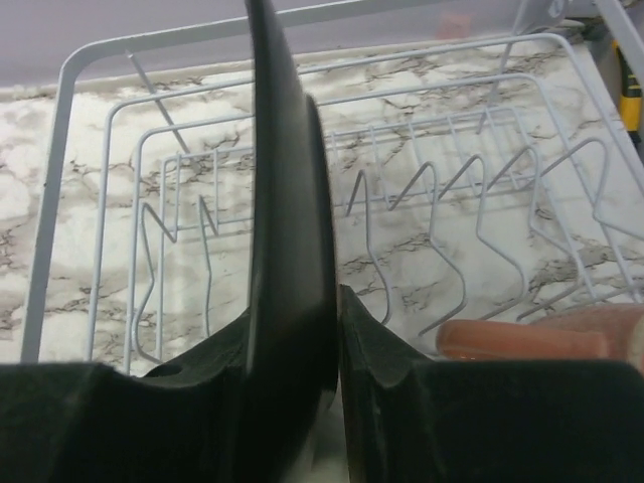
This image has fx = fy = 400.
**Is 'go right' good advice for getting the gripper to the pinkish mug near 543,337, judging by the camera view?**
Yes.

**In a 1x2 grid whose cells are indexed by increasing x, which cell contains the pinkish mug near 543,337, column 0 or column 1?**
Column 1.

